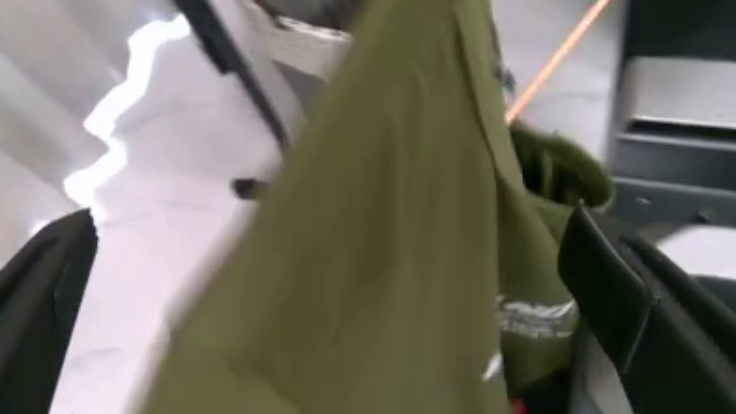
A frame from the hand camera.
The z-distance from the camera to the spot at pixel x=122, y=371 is 120.1 centimetres.
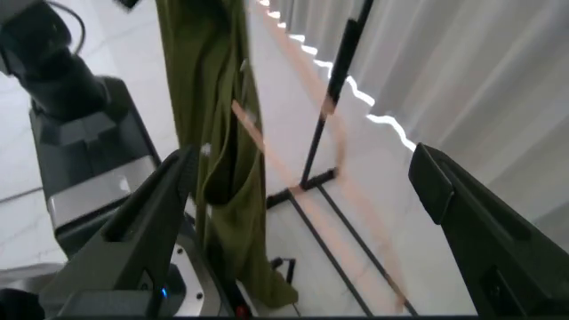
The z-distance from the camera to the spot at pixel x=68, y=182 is 38.7 centimetres.
